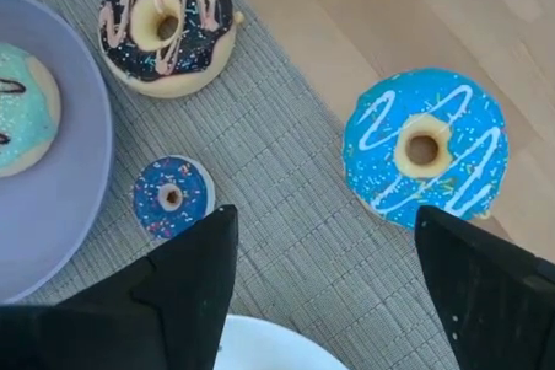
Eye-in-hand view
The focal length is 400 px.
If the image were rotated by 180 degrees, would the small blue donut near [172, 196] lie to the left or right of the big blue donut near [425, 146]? right
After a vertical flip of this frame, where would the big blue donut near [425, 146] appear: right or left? right
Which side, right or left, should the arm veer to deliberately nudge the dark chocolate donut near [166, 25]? left
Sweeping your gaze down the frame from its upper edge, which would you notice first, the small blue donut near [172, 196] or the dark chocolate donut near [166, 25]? the dark chocolate donut
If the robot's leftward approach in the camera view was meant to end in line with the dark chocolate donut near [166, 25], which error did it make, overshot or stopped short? stopped short
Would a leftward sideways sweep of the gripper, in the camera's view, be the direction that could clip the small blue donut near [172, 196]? yes
